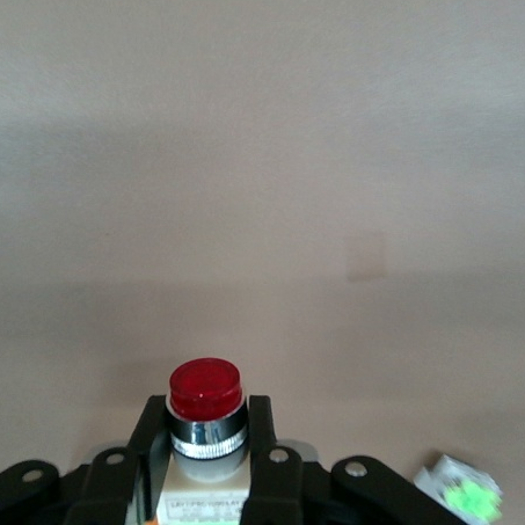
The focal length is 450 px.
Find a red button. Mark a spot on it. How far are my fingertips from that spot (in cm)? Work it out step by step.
Where the fingertips would meet: pixel (209, 421), depth ≈ 16.4 cm
Red button: pixel (204, 385), depth ≈ 14.0 cm
Ahead = object depth - fingertip depth = 14.0 - 16.4 = -2.4 cm
Right of the fingertips ≈ 0.0 cm
Down from the fingertips ≈ -2.1 cm
Total distance = √(ahead² + right² + down²) = √((-2.4)² + 0.0² + (-2.1)²) = 3.2 cm
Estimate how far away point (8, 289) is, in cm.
27.4
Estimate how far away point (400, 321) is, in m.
0.280
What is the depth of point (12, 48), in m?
0.236
